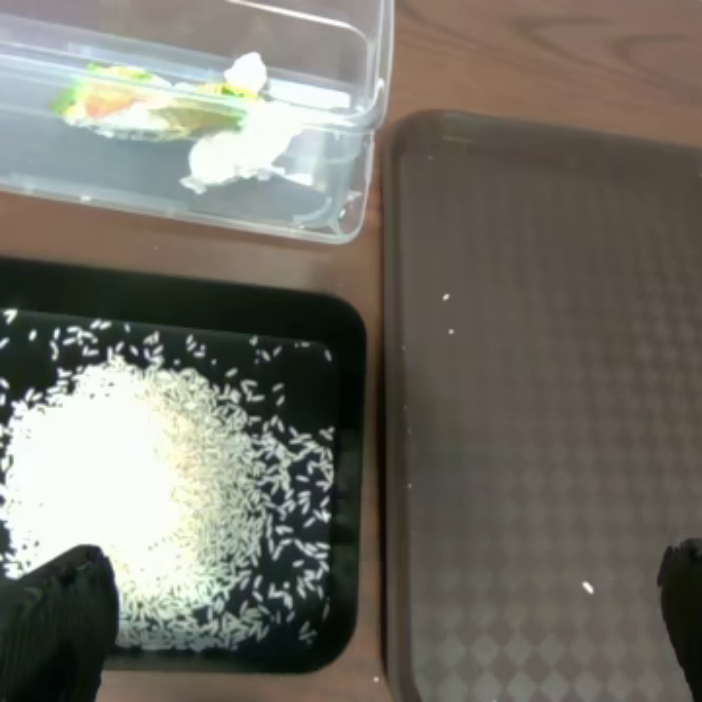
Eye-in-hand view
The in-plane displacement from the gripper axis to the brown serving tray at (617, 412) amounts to 14 cm to the right and 13 cm down.
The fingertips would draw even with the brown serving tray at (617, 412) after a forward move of 26 cm.
